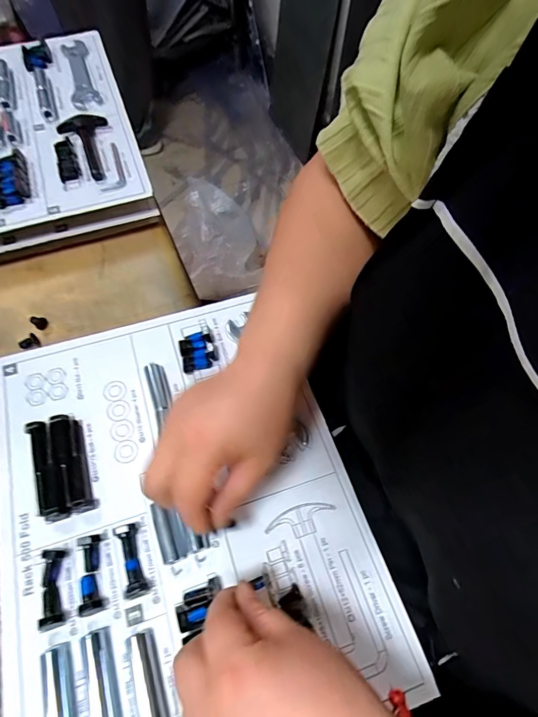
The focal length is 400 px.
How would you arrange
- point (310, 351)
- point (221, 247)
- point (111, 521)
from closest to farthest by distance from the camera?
point (310, 351)
point (111, 521)
point (221, 247)

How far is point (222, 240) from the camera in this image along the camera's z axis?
1.305 metres

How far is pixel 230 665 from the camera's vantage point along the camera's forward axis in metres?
0.179

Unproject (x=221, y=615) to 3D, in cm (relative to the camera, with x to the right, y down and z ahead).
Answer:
(-2.7, 14.5, 21.3)

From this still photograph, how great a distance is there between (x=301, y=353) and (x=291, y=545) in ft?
0.500

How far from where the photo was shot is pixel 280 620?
0.218 meters

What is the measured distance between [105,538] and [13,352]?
210 mm

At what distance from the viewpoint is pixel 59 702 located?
0.837 ft

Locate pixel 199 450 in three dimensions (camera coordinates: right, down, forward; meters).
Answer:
(-0.040, 0.054, 0.230)

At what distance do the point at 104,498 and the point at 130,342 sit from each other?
154 millimetres

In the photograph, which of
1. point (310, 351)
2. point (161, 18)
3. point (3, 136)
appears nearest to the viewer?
point (310, 351)

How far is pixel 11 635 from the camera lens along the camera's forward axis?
0.908 feet

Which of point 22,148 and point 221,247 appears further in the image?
point 221,247

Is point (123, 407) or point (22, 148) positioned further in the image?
point (22, 148)

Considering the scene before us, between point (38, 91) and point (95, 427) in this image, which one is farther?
point (38, 91)

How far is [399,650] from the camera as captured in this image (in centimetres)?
26.5

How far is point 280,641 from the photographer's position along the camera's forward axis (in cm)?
19.7

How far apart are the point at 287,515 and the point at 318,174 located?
27.9cm

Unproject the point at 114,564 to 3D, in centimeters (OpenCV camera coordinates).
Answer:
(-11.9, 16.0, 29.8)

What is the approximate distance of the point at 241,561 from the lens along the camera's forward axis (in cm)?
29.8

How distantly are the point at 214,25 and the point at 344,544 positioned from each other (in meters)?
2.330

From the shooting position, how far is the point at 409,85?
7.22 inches

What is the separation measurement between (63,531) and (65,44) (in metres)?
0.668
